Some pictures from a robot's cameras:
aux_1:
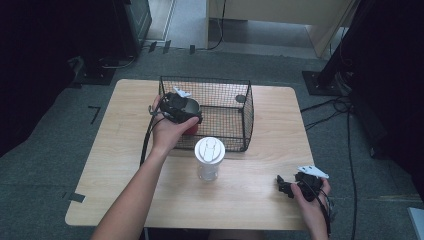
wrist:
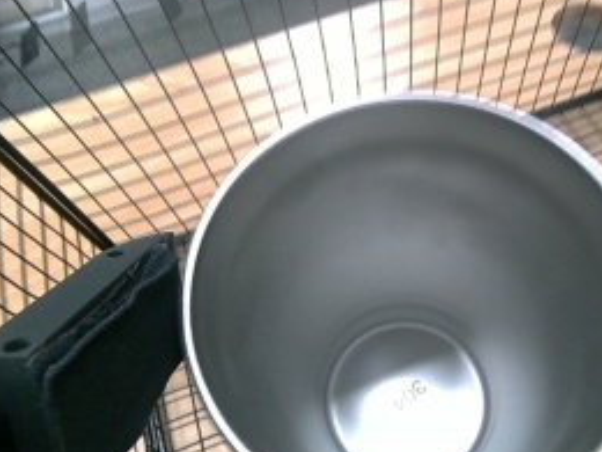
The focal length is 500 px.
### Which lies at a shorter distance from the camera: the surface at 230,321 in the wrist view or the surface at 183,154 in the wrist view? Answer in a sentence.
Of the surface at 230,321 in the wrist view and the surface at 183,154 in the wrist view, nearest the camera position is the surface at 230,321 in the wrist view.

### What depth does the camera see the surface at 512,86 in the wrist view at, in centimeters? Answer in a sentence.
The surface at 512,86 in the wrist view sits 29.7 cm from the camera.

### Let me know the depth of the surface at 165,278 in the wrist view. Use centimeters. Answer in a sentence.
Relative to the camera, the surface at 165,278 in the wrist view sits at a depth of 8.3 cm.

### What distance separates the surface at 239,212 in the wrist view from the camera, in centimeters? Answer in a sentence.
The distance from the camera to the surface at 239,212 in the wrist view is 10.9 cm.

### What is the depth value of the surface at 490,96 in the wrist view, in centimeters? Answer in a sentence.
The range from the camera to the surface at 490,96 in the wrist view is 29.6 cm.

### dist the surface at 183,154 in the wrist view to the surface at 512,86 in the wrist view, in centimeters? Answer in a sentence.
The surface at 183,154 in the wrist view and the surface at 512,86 in the wrist view are 20.3 cm apart.

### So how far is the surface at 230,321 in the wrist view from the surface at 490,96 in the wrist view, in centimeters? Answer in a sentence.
The 3D distance between the surface at 230,321 in the wrist view and the surface at 490,96 in the wrist view comes to 25.0 cm.

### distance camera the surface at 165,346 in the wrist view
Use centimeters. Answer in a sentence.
The depth of the surface at 165,346 in the wrist view is 8.3 cm.

